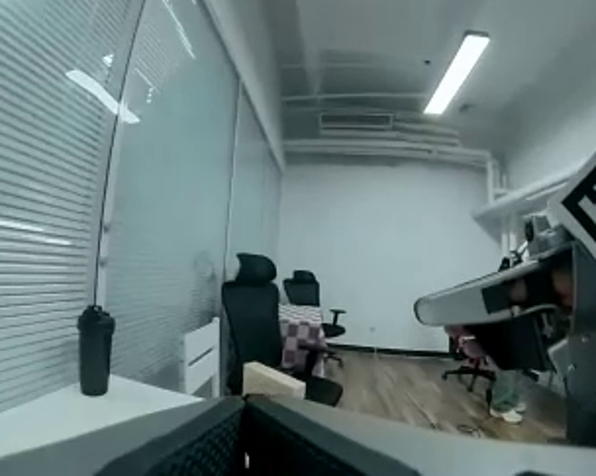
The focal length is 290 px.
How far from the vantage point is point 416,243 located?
391.7 centimetres

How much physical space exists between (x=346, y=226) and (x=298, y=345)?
2.344 m

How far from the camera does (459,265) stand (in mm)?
3844

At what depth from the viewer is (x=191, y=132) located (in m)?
1.216

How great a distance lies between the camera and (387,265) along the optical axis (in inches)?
153.51

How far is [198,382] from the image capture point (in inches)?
39.83

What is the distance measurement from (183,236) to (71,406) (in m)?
0.826

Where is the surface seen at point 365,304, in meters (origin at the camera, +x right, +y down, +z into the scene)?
(0.892, 0.860, 3.853)

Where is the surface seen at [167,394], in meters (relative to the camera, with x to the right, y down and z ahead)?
(-0.311, 0.395, 0.633)

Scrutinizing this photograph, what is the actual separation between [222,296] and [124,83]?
113.0cm

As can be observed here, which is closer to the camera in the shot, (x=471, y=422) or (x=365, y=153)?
(x=471, y=422)

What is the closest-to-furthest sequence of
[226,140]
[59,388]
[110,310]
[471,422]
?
[59,388], [110,310], [226,140], [471,422]

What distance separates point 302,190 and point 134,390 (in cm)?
365.9

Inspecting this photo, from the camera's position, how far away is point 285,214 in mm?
4048

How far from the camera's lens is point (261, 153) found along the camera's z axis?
2689 mm

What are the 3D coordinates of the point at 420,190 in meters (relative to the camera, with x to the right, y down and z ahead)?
(1.674, -0.635, 4.008)

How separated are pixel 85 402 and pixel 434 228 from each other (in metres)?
4.157

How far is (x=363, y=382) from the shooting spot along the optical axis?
2.820 metres

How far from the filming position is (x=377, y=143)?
370.2 centimetres

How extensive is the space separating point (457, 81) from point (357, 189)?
1.918 meters

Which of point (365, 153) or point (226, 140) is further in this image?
point (365, 153)

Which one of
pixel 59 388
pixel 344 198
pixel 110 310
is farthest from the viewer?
pixel 344 198
